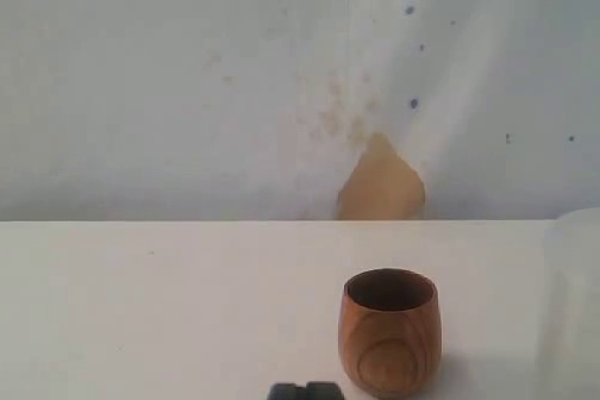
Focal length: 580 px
- Please check if the small brown wooden cup at (389, 326)'s width goes beyond 0.04 m. Write 1 for yes and 0 for no.
- 1
